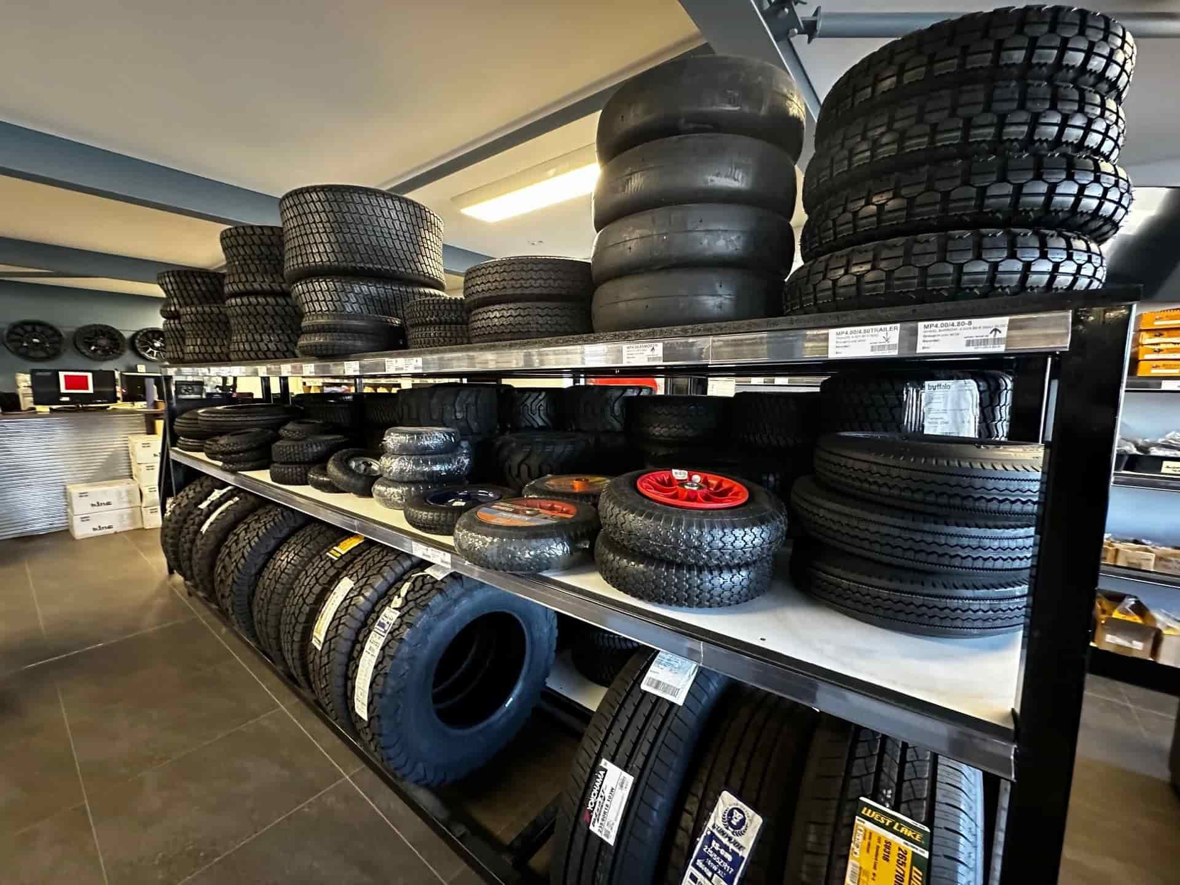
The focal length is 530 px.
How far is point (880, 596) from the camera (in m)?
0.82
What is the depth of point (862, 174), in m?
0.80
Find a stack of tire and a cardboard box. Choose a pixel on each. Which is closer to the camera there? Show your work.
Stack of tire: pixel (695, 195), depth: about 91.3 cm
Cardboard box: pixel (102, 496), depth: about 326.4 cm
Depths: 91.3 < 326.4
Answer: stack of tire
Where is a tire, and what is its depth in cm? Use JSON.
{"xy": [975, 201], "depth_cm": 74.1}
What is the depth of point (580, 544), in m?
0.98
